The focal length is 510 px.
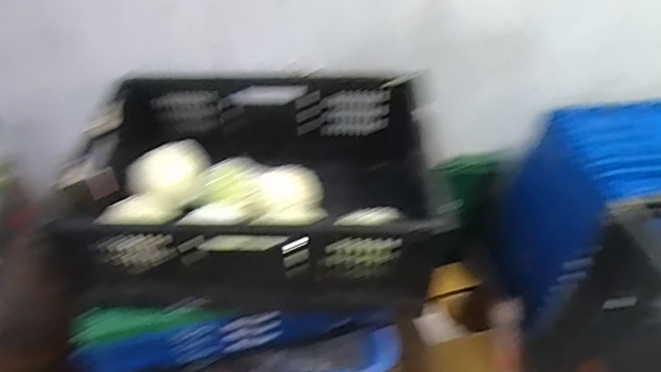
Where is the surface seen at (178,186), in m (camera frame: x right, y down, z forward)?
(-0.288, 0.001, 0.952)

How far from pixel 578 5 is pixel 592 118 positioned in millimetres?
282

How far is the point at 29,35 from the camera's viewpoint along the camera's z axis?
101.0 centimetres

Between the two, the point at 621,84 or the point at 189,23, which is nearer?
the point at 189,23

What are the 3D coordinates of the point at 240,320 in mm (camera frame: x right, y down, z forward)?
(-168, 247, 934)

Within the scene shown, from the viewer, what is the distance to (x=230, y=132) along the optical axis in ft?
3.664

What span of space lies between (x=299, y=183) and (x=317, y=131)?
17.1 centimetres

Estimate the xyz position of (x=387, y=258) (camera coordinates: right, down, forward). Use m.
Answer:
(0.086, 0.111, 0.789)

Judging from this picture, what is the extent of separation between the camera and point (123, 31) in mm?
1087

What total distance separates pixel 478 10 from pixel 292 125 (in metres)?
0.518

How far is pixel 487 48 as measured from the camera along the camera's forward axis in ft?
4.144

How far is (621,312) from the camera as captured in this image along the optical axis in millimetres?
817

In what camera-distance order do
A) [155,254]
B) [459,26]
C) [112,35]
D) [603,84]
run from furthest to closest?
[603,84] > [459,26] > [112,35] > [155,254]

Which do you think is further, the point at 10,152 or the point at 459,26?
the point at 459,26

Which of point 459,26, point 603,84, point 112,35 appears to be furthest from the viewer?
point 603,84

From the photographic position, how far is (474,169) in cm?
132.2

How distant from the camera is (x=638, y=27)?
127.6 cm

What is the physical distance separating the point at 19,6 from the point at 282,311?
0.761m

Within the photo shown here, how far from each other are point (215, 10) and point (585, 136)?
830 millimetres

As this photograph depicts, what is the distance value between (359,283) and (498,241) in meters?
0.682

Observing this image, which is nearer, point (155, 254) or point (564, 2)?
point (155, 254)

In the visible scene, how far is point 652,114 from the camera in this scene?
1.193 m

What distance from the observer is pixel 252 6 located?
3.408ft
